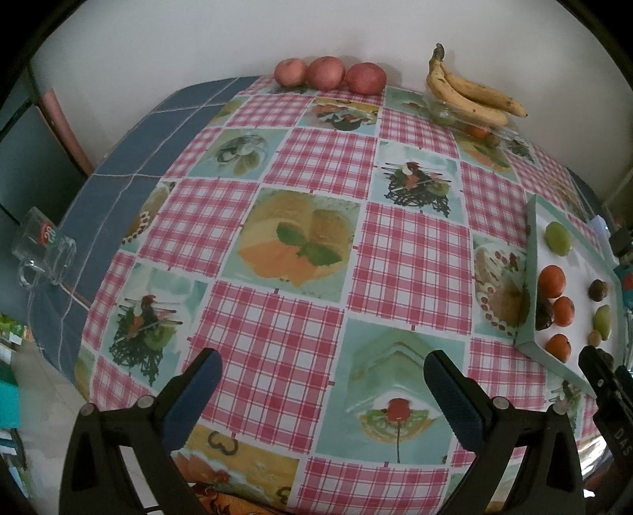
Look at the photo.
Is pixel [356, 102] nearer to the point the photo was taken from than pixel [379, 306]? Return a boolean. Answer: False
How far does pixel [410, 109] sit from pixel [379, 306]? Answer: 38.8 cm.
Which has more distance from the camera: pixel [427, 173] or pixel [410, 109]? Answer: Pixel [410, 109].
